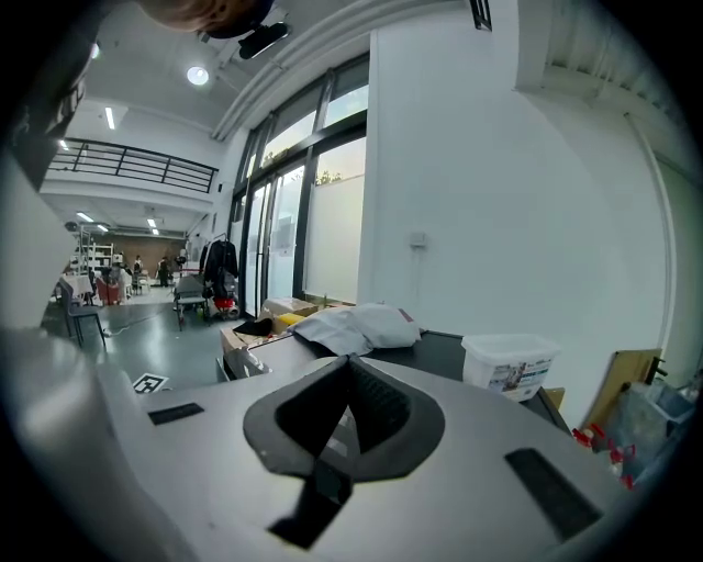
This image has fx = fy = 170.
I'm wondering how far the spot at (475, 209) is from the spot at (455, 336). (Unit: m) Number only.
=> 0.70
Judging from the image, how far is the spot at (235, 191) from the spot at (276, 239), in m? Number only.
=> 2.33
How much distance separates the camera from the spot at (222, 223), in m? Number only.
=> 3.20
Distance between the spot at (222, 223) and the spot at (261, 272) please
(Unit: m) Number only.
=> 2.16
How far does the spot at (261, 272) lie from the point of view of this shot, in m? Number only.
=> 2.34
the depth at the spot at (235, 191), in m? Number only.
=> 3.14
